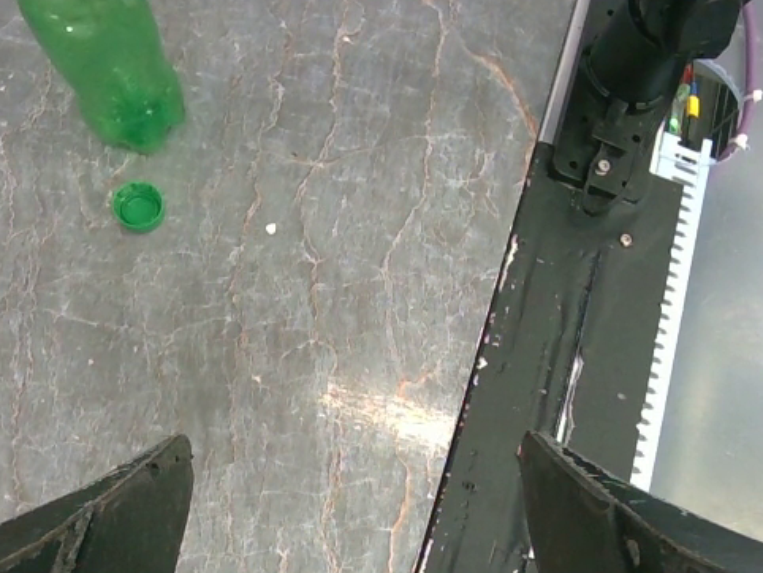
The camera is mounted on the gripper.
Horizontally, the green cap is offset from the gripper to the left.
Distance from the fingertips to the green bottle: 11 inches.
Projected onto the approach axis, the distance from the fingertips to the green cap comes to 10 inches.
